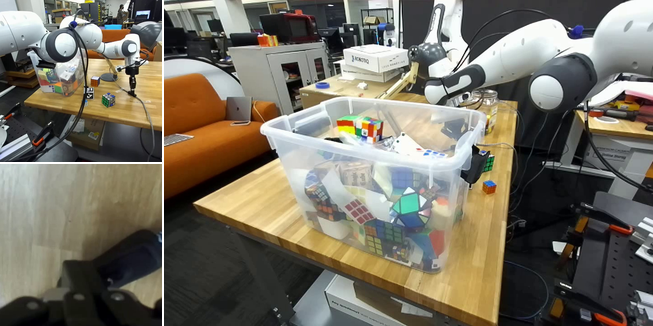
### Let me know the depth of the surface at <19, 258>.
19 cm from the camera.

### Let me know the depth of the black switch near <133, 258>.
17 cm from the camera.

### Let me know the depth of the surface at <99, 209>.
17 cm from the camera.

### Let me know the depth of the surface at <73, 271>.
16 cm from the camera.

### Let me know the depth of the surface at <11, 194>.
17 cm from the camera.

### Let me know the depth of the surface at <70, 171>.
16 cm from the camera.

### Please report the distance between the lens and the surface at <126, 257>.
Roughly 17 cm.

